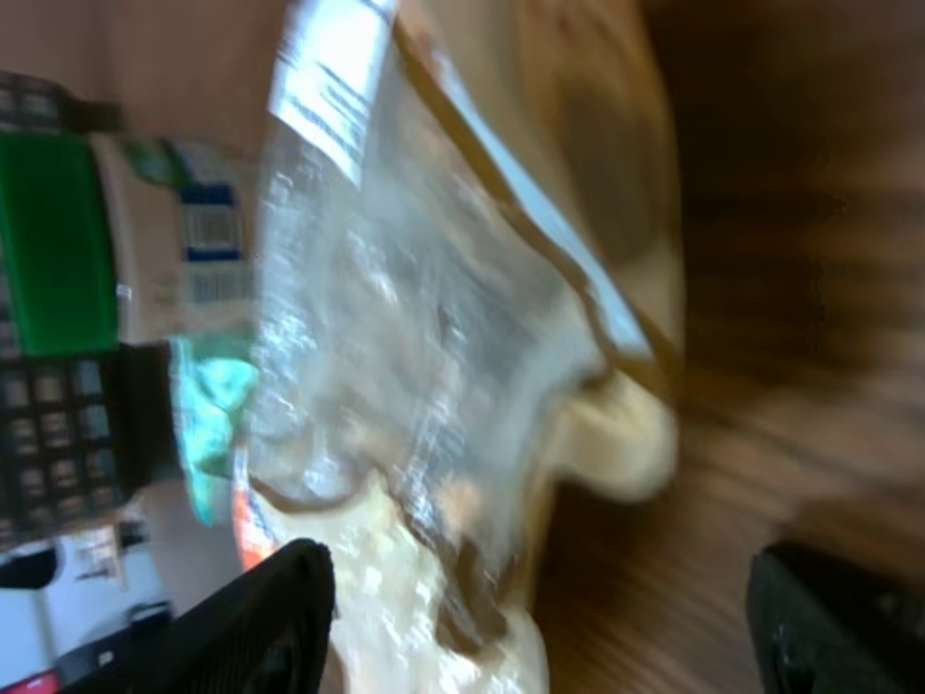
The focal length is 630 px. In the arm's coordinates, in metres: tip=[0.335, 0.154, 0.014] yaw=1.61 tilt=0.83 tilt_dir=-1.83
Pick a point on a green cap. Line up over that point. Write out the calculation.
Green cap: at (52, 222)
Spot straight below the gripper: (647, 519)
Gap right in the picture ≈ -0.145 m
Gap up in the picture ≈ 0.052 m
Picture right, in the arm's axes = (cos(yaw), sin(yaw)) = (cos(1.61), sin(1.61)) = (-0.039, 0.999)
Picture up, in the arm's axes = (-sin(yaw), cos(yaw)) = (-0.999, -0.039)
Move = gap right × picture right + gap up × picture up = -0.145 × (-0.039, 0.999) + 0.052 × (-0.999, -0.039) = (-0.046, -0.147) m
Target = tip + move = (0.335, 0.154) + (-0.046, -0.147) = (0.289, 0.007) m
Distance to move = √((-0.046)² + (-0.147)²) = 0.154 m
Lined up already (within 0.02 m)? 0.154 ≥ 0.02, so no
